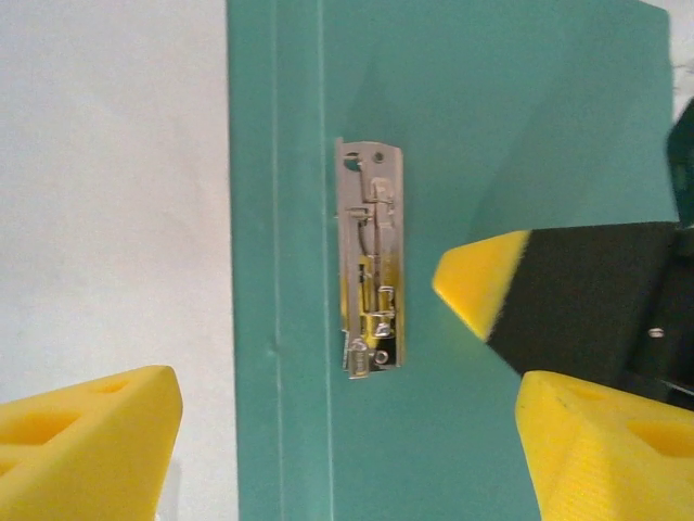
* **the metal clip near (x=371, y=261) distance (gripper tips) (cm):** 9.4
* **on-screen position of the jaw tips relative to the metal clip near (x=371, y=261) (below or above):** below
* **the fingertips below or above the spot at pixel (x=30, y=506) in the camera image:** above
